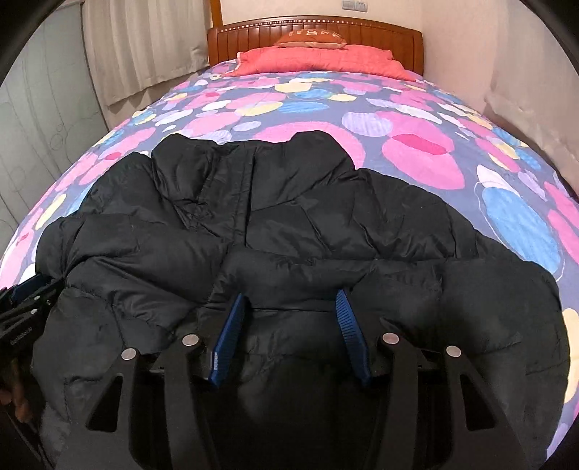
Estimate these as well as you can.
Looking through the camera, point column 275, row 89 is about 502 mm away.
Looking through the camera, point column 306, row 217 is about 150 mm away.
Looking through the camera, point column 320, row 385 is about 86 mm away.
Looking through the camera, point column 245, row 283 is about 123 mm away.
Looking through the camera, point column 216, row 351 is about 68 mm away.
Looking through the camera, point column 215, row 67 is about 1051 mm away.
